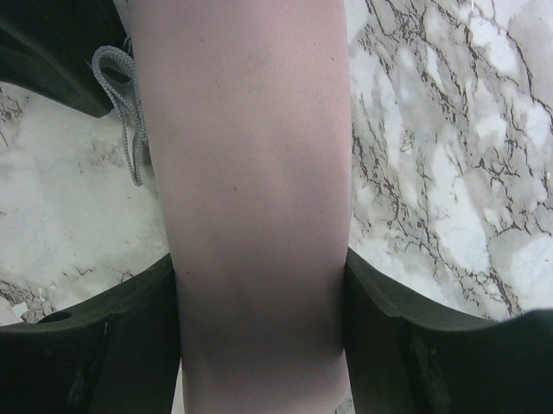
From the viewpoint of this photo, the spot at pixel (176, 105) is 0.100 metres away.
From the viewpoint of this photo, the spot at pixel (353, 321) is 0.113 metres away.
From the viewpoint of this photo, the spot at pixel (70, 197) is 0.152 metres away.
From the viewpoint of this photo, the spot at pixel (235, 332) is 0.113 metres away.
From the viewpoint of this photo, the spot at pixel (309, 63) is 0.100 metres away.
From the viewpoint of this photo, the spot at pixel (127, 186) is 0.154 metres away.
